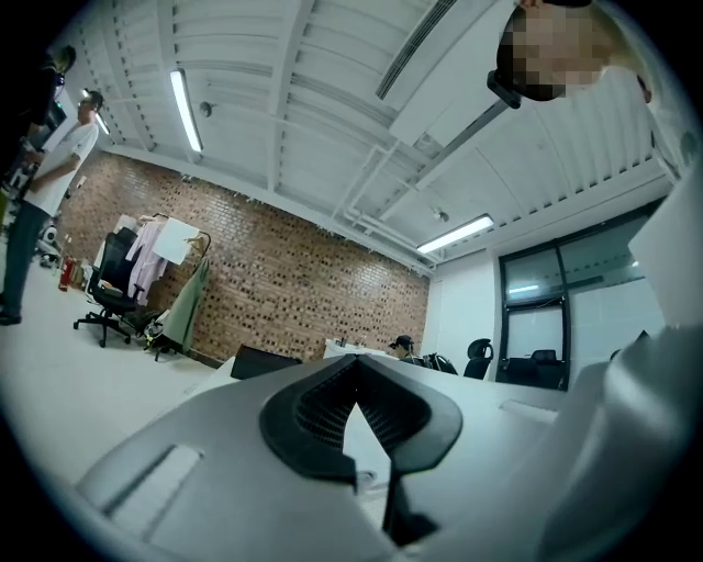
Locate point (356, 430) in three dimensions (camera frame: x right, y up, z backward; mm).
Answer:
(6, -390, -328)

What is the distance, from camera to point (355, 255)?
274.8 centimetres

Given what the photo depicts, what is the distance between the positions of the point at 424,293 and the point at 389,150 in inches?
105.61

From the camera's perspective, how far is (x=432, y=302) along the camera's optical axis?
3.06m

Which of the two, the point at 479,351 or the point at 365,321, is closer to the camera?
the point at 479,351

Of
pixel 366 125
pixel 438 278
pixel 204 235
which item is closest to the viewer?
pixel 366 125

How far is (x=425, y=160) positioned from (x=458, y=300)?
2.22m

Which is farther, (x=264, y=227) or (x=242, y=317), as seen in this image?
(x=264, y=227)

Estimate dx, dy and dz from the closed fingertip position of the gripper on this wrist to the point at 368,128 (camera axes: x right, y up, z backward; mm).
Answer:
(146, 1634, -1298)

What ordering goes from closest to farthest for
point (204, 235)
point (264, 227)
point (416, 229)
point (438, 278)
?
point (204, 235), point (264, 227), point (416, 229), point (438, 278)

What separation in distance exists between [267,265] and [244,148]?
5.968 ft

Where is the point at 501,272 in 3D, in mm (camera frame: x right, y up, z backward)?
(2461, 71, -2226)

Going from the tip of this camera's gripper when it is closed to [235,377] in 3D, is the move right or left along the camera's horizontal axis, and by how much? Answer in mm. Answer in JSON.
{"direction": "left", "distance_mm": 365}

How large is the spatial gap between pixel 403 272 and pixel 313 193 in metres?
2.17

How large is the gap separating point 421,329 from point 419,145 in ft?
9.74

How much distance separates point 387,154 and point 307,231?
1619 millimetres

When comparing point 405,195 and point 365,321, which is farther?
point 365,321

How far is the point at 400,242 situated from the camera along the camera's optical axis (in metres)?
2.73

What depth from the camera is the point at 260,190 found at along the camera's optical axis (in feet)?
7.52

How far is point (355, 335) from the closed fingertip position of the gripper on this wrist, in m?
2.49

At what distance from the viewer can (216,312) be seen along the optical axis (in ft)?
5.80

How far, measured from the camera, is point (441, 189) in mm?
1860

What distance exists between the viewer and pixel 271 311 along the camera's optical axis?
2059 millimetres

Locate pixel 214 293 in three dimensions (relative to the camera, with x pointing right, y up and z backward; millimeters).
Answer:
(-1839, -220, -1801)

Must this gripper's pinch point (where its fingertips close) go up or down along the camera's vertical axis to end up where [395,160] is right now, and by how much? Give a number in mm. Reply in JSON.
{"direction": "up", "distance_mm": 1421}

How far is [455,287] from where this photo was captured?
8.879 ft

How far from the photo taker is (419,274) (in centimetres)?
326.4
